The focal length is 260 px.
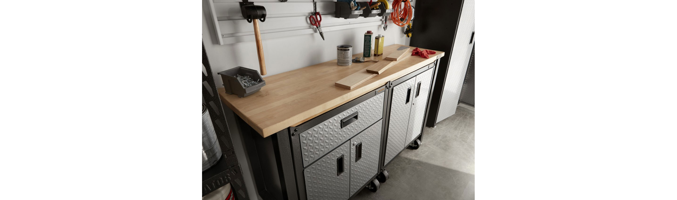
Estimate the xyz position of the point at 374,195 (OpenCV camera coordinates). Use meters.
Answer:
(0.27, 0.72, 1.95)

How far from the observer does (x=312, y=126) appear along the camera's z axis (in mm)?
1148

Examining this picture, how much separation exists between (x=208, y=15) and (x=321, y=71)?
2.16ft

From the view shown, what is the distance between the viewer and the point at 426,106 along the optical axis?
2.16 metres

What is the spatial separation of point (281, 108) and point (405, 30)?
5.65ft

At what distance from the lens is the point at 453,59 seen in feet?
7.89

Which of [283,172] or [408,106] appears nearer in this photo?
[283,172]

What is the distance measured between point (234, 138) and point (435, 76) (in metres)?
1.52

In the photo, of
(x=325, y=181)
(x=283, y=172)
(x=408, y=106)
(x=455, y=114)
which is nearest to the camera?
(x=283, y=172)

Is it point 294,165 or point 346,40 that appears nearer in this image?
point 294,165

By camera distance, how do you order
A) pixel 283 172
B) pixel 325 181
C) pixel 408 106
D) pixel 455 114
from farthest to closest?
pixel 455 114 → pixel 408 106 → pixel 325 181 → pixel 283 172

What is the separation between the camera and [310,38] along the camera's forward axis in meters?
1.64

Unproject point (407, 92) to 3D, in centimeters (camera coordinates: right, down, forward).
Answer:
(46, -5, 174)

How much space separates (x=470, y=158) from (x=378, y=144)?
1190 mm

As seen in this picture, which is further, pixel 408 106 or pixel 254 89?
pixel 408 106

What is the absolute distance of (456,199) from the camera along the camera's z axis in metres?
1.94

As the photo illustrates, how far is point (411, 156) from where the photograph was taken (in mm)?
2391

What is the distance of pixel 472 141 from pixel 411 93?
129cm

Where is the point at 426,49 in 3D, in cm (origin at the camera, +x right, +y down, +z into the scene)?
(80, -46, 235)

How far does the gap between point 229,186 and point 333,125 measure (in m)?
0.56

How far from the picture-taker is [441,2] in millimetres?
2195

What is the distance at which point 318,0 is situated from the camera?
157 centimetres

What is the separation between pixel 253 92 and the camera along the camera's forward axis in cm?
121
